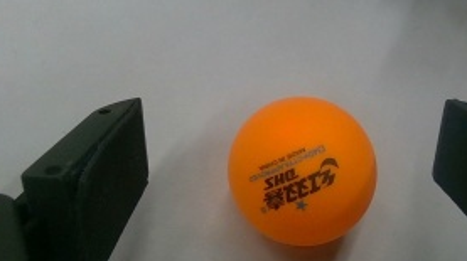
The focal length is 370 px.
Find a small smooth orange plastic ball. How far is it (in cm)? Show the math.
Position in the image: (300, 160)
Edge pixels: (301, 98), (301, 245)
Size in pixels = 245 - 98 = 147 px
Physical size ~ 3.6 cm
Depth = focal length * physical size / size in pixels = 370 * 3.6 / 147 = 9.1 cm
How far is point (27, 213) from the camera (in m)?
0.06
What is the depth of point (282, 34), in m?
0.16
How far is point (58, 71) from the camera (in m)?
0.13
